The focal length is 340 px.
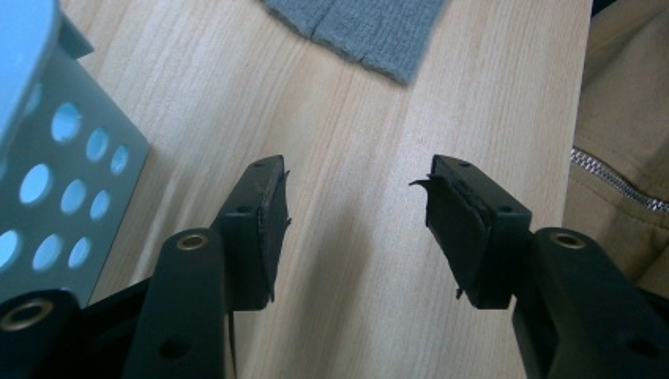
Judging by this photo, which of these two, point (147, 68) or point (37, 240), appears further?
point (147, 68)

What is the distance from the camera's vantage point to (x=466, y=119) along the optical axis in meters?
0.16

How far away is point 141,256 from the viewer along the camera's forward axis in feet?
0.41

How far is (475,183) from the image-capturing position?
8.5cm

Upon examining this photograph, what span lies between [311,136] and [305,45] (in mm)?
42

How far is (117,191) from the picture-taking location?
11.3cm

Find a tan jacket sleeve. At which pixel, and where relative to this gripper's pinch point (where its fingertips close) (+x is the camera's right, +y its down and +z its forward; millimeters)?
[624, 103], offset (162, -45, 88)

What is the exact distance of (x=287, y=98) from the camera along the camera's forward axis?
144 mm

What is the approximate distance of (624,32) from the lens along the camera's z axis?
0.22m

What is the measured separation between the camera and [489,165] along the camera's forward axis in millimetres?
153

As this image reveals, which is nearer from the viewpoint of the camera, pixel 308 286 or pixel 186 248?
pixel 186 248

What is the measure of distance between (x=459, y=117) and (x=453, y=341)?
9.6 cm

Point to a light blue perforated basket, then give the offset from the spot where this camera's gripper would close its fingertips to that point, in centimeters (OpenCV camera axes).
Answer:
[56, 182], offset (-7.0, 0.3, -2.8)

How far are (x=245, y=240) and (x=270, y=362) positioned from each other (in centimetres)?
6.9

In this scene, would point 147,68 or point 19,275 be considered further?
point 147,68

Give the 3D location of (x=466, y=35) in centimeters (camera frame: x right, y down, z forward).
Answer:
(6.4, -7.4, 16.5)

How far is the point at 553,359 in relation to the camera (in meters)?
0.06

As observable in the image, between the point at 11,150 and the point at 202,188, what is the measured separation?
0.07m

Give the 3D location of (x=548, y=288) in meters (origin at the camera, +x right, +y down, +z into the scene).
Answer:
(0.039, 0.018, 0.062)
